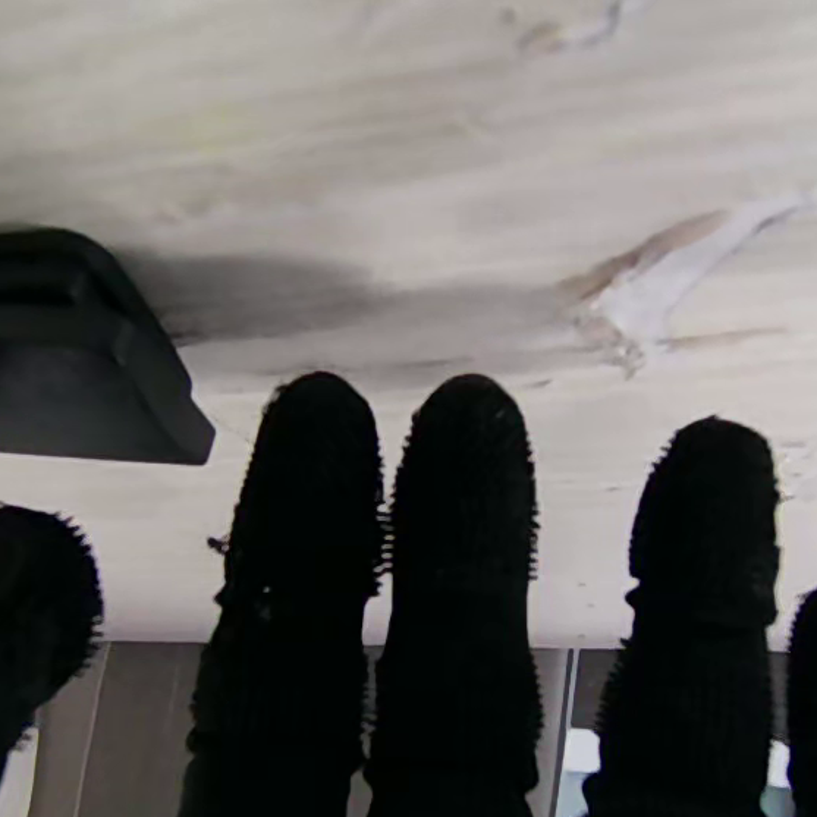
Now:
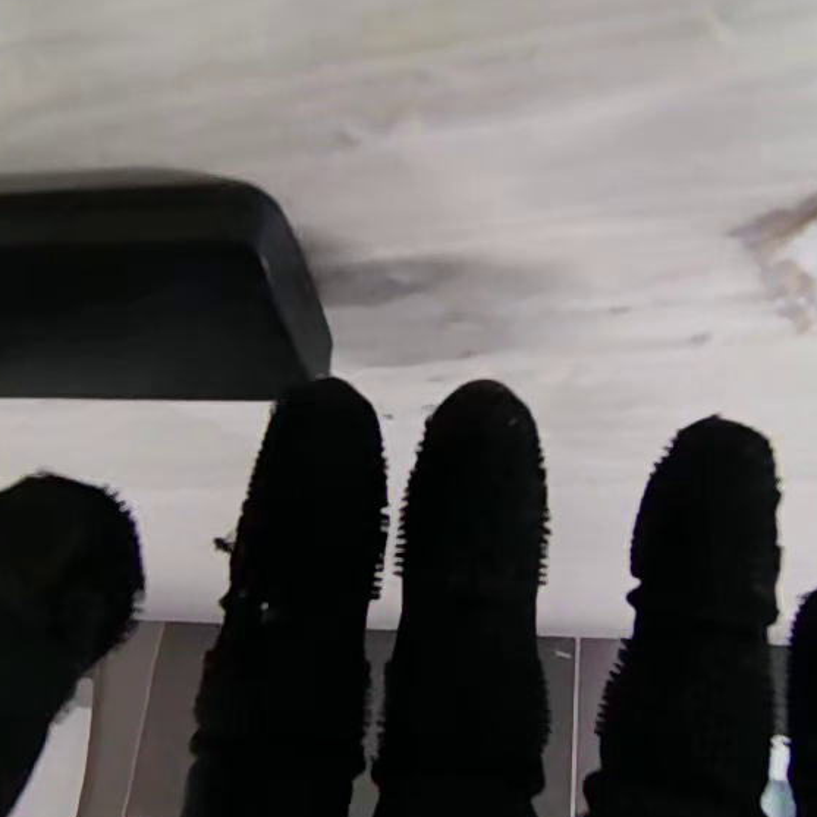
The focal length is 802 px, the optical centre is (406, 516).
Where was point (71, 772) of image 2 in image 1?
[21, 795]
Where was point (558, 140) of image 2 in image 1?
[359, 219]
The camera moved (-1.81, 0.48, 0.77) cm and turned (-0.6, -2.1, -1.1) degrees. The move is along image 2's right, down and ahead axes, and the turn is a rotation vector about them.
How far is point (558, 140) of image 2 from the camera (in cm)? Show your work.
Match in image 1: (359, 219)
Lens distortion: small
Corrected for the turn = (359, 219) rotated by (0.6, 2.1, 1.1) degrees = (394, 209)
Shift in x = 394 − 558 = -164 px
Pixels from centre = 394 − 406 = -12 px
Depth = (focal length × move right − pixels from centre × move ahead) ÷ shift = (802 × (-1.81) − (-12) × 0.77) ÷ (-164) = (-1451.62 − (-9.24)) ÷ (-164) = -1442.38 ÷ (-164) = 8.8 cm
